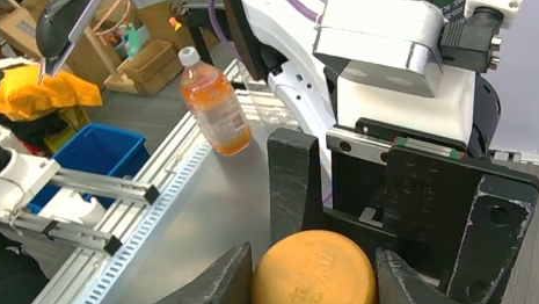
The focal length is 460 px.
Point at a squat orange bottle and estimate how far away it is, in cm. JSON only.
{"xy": [209, 93], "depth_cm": 76.2}
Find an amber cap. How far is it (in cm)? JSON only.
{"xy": [314, 290], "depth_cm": 13.1}
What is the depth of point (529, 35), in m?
0.62
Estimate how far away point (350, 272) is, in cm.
13.4
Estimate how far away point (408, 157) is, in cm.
18.4
